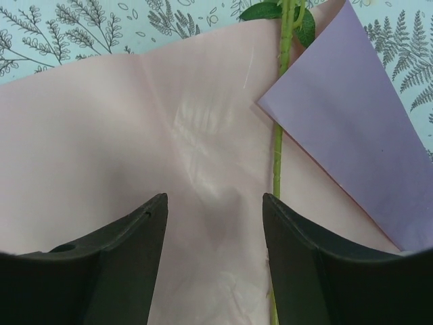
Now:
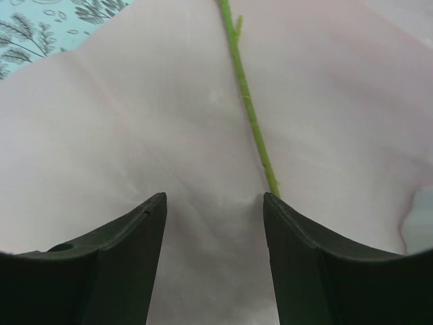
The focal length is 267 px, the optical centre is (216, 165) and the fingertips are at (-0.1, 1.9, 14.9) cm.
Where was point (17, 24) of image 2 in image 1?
[88, 7]
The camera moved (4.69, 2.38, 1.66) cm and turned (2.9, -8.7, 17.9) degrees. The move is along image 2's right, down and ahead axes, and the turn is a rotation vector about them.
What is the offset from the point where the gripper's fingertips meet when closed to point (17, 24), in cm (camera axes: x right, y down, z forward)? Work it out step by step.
In image 1: (88, 7)
Lens distortion: small
Without the rotation = (88, 7) rotated by (-2.9, 8.7, -17.9) degrees = (101, 71)
Shift in x = 101 - 17 = 84 px
Pixels from centre = 101 - 216 = -115 px
Depth = (focal length * move right - pixels from centre * move ahead) / shift = (267 * 4.69 - (-115) * 1.66) / 84 = (1252.23 - (-190.9)) / 84 = 1443.13 / 84 = 17.2 cm
Right of the camera ~ -13.1 cm
Down from the camera ~ -9.2 cm
Offset = (right, down, depth) - fingertips = (-13.1, -9.2, 17.2) - (-0.1, 1.9, 14.9) = (-13.0, -11.1, 2.3) cm
Between the fingers? no
